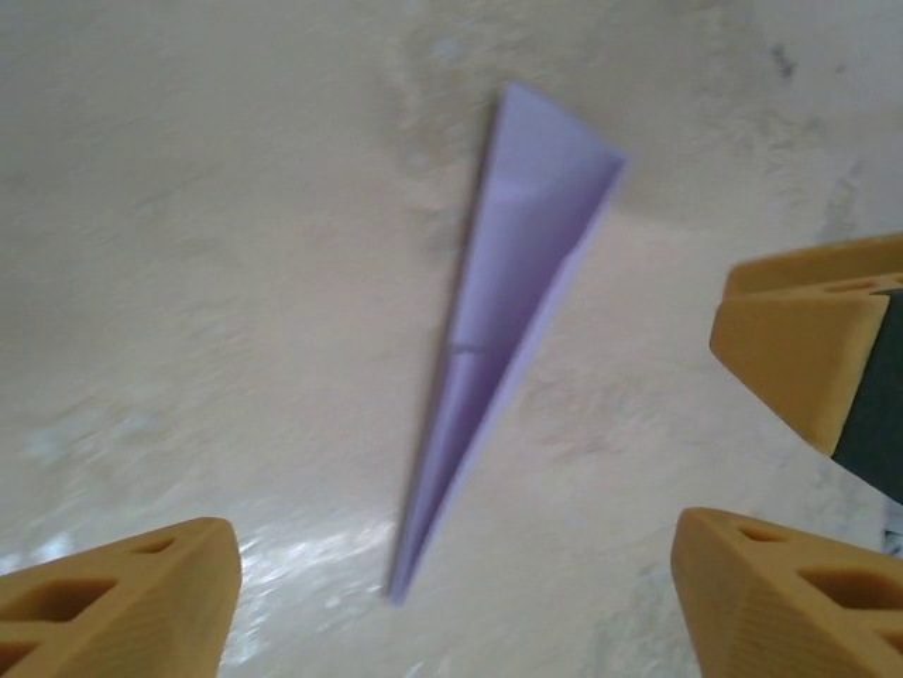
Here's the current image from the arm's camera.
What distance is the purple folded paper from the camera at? 23.0 cm
